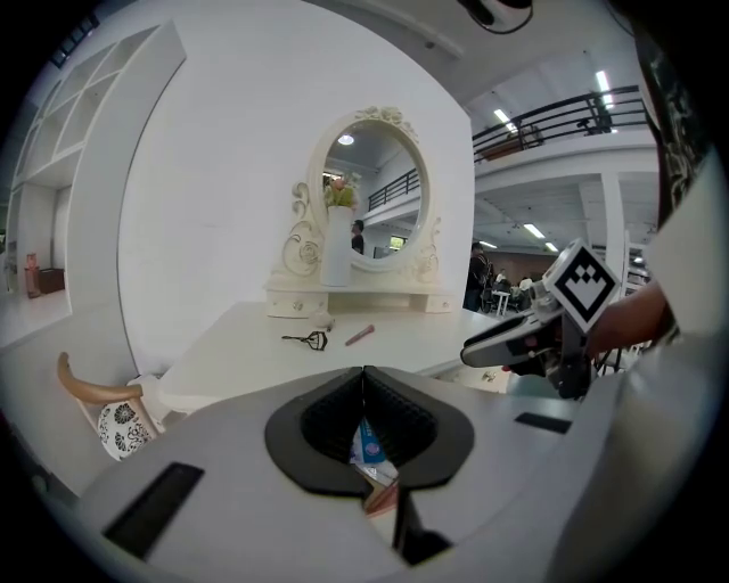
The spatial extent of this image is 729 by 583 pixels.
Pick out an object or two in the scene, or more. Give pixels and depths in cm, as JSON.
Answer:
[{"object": "black eyelash curler", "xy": [304, 339], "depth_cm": 32.5}, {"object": "pink stick", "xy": [359, 335], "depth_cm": 38.5}]

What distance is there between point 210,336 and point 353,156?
28.43 inches

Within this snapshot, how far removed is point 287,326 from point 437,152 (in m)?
0.978

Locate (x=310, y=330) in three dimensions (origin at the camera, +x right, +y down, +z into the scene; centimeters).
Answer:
(-12.5, 10.4, 39.6)

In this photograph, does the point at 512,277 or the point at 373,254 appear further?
the point at 512,277

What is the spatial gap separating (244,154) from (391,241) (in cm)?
64.5

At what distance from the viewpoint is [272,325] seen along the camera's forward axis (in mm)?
394

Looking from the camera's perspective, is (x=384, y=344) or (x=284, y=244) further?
(x=284, y=244)

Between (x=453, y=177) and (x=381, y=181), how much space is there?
439mm

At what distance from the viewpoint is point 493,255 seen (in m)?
5.019

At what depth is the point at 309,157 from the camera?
49.9 centimetres

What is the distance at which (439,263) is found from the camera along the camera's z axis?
76.9cm

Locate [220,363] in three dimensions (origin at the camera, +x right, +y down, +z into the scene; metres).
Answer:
(-0.229, 0.123, 0.217)

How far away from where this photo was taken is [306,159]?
0.499m

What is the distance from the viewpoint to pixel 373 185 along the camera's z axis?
0.630 m

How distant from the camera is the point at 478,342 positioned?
19.1cm

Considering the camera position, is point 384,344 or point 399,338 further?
point 399,338

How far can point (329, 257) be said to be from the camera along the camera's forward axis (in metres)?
0.498
